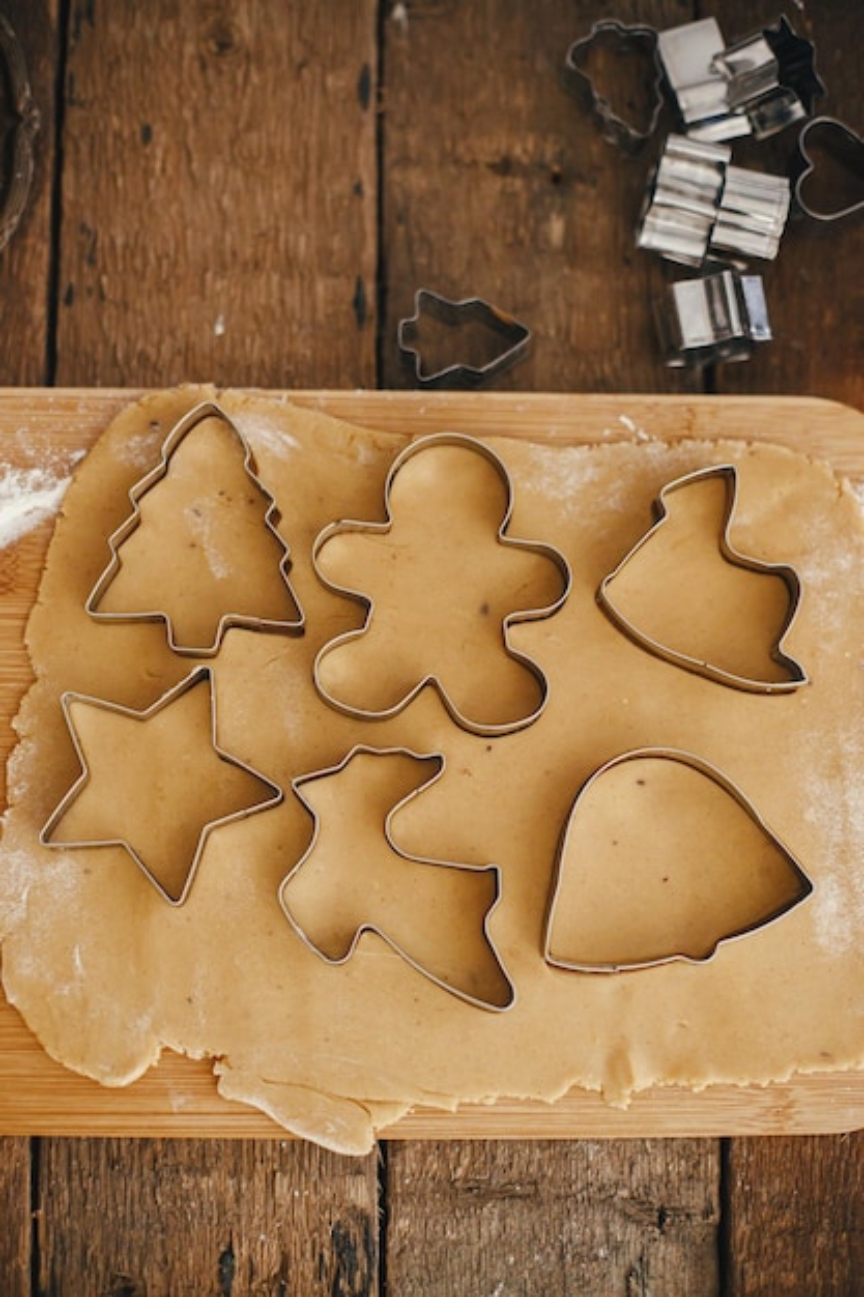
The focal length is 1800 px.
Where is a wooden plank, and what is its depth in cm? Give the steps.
Position in the image: (552, 1219)
Edges: (390, 1219), (717, 1215)
Apparent span = √((717 - 390)² + (1219 - 1215)²) = 327 px
Real span ≈ 11.2 cm
Depth = focal length × real span / apparent span = 1800 × 11.2 / 327 = 61.7 cm
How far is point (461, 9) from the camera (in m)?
0.655
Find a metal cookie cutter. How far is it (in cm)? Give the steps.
Position in the image: (506, 620)
Edges: (440, 434), (461, 728)
Apparent span = √((461 - 440)² + (728 - 434)²) = 295 px
Real span ≈ 9.8 cm
Depth = focal length × real span / apparent span = 1800 × 9.8 / 295 = 59.8 cm
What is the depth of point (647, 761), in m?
0.593
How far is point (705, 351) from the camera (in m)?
0.631
